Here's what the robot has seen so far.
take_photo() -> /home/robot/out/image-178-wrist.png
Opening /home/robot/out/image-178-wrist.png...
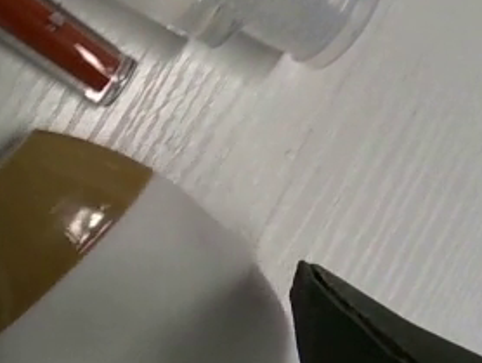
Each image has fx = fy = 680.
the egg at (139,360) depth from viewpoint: 0.143 m
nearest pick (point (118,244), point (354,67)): point (118,244)
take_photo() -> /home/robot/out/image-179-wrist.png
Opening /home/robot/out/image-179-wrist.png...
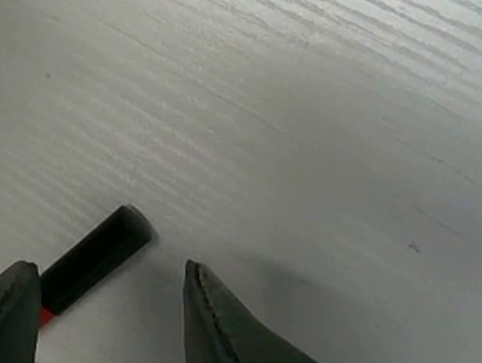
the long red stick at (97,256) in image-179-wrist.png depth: 0.197 m
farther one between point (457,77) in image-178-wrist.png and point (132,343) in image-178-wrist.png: point (457,77) in image-178-wrist.png
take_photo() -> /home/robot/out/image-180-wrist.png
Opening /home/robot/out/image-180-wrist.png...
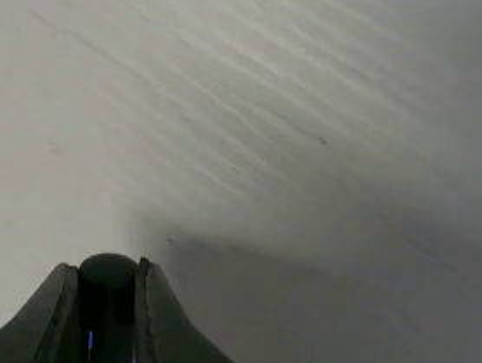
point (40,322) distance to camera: 0.102 m
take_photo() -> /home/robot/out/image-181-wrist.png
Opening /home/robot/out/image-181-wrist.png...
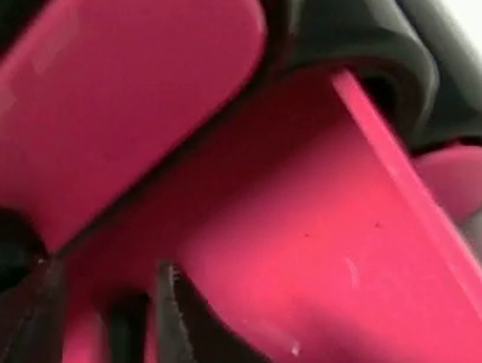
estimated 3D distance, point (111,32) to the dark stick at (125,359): 0.136 m
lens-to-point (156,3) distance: 0.128 m
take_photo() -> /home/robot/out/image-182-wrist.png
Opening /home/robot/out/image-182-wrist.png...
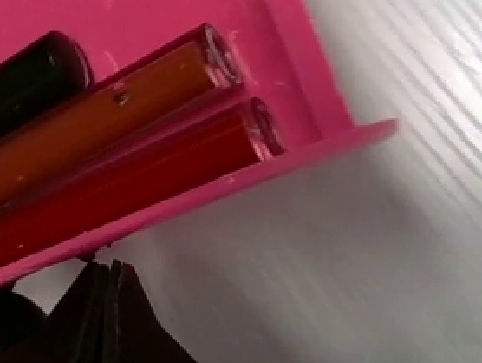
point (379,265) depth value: 0.183 m
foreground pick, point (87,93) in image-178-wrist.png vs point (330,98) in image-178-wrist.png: point (87,93) in image-178-wrist.png
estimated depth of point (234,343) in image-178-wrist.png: 0.153 m
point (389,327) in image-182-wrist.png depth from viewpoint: 0.181 m
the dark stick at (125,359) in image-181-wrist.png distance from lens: 0.230 m
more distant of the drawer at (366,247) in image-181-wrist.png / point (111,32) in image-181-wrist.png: the drawer at (366,247) in image-181-wrist.png
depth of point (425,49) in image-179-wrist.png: 0.184 m
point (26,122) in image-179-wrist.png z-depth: 0.200 m
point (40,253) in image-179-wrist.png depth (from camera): 0.207 m
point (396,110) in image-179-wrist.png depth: 0.188 m
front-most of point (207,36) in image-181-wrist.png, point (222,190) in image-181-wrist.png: point (207,36) in image-181-wrist.png
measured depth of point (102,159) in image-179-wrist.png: 0.199 m
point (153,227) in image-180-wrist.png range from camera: 0.181 m
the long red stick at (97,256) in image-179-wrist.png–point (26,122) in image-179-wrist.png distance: 0.046 m
